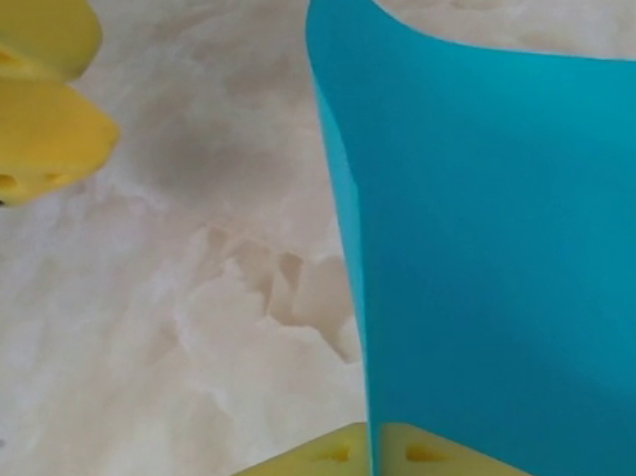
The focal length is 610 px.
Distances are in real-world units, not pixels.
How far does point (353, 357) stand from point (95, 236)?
129mm

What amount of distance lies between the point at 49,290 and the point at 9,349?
0.025 meters

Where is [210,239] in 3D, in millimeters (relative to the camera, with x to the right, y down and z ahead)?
(-36, 0, 210)

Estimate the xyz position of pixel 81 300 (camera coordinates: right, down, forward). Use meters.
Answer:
(-0.085, 0.023, 0.227)

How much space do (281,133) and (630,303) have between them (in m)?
0.135

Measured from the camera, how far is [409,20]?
8.54 inches

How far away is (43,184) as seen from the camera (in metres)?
0.160

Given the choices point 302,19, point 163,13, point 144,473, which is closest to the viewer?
point 144,473

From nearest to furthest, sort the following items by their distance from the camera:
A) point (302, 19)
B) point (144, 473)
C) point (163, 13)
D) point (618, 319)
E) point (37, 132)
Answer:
point (618, 319)
point (37, 132)
point (144, 473)
point (302, 19)
point (163, 13)

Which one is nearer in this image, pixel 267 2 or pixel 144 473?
pixel 144 473

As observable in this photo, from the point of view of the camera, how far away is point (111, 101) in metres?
0.290

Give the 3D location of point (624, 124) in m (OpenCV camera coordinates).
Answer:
(0.075, -0.028, 0.141)

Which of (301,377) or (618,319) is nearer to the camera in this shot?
(618,319)

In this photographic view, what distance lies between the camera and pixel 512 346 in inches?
5.13

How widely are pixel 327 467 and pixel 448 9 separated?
18.0 centimetres

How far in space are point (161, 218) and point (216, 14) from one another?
112 millimetres

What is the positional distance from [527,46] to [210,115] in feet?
0.415

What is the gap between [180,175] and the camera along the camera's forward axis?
0.237 meters

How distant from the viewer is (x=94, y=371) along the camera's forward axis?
0.206 m

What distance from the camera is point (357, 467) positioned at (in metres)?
0.076

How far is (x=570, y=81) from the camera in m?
0.149

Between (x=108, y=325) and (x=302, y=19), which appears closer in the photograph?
(x=108, y=325)

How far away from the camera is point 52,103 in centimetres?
15.6
